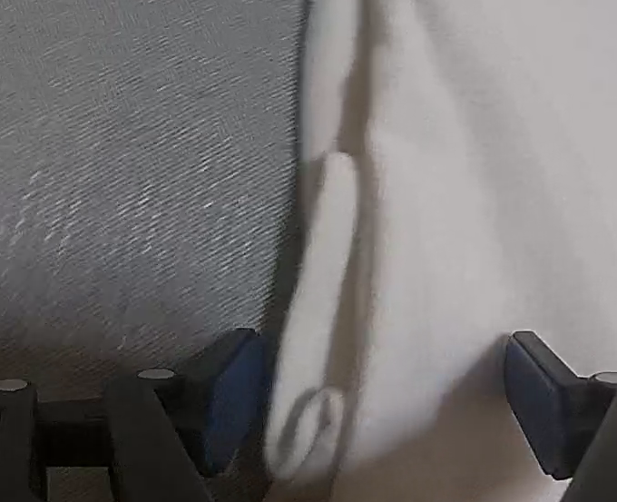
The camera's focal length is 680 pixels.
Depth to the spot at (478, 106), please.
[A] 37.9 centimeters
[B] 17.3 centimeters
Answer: B
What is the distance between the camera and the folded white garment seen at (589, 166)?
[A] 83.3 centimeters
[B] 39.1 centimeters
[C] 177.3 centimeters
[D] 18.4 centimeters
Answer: D
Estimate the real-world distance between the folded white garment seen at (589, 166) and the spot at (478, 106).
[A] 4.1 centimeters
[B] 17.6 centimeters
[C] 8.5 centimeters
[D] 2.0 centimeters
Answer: A
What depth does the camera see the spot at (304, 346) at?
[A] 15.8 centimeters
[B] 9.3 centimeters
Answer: A
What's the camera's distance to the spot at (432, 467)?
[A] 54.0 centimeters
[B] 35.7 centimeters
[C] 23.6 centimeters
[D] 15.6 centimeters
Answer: D
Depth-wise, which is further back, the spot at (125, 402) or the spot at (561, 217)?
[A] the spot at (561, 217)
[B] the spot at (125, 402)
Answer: A
